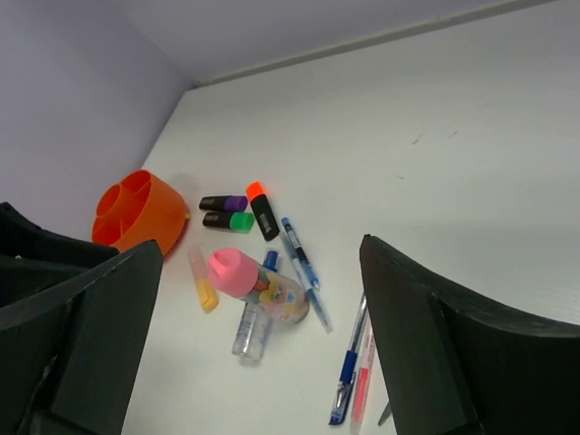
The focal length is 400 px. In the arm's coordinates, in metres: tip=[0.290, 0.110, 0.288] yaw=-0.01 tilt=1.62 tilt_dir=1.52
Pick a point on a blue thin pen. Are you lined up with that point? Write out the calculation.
Blue thin pen: at (307, 266)
Where the gripper would land if lowered straight down: (469, 410)
Gap right in the picture ≈ -0.125 m
Gap up in the picture ≈ 0.174 m
Picture right, in the arm's axes = (cos(yaw), sin(yaw)) = (cos(-0.01), sin(-0.01)) = (1.000, -0.010)
Picture up, in the arm's axes = (-sin(yaw), cos(yaw)) = (0.010, 1.000)
Move = gap right × picture right + gap up × picture up = -0.125 × (1.000, -0.010) + 0.174 × (0.010, 1.000) = (-0.123, 0.175) m
New position = tip + move = (0.290, 0.110) + (-0.123, 0.175) = (0.167, 0.285) m
Distance to move = √((-0.123)² + 0.175²) = 0.214 m
Lined up (within 0.02 m)? 0.214 ≥ 0.02, so no
